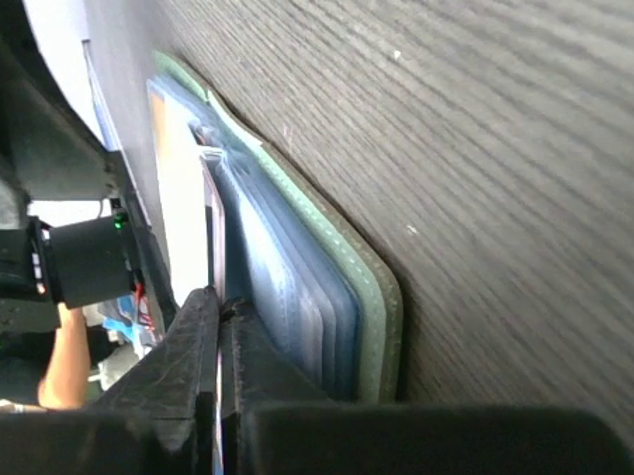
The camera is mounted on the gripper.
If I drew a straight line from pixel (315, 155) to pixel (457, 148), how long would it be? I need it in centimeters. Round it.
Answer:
~4 centimeters
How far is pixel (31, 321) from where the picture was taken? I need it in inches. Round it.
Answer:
I'd say 16 inches.
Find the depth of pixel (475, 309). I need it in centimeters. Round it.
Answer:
Roughly 8 centimeters.
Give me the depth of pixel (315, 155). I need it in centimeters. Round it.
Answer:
Maybe 11 centimeters.
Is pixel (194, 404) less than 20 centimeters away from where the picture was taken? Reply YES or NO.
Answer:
YES.
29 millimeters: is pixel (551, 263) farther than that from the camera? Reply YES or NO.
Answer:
YES.
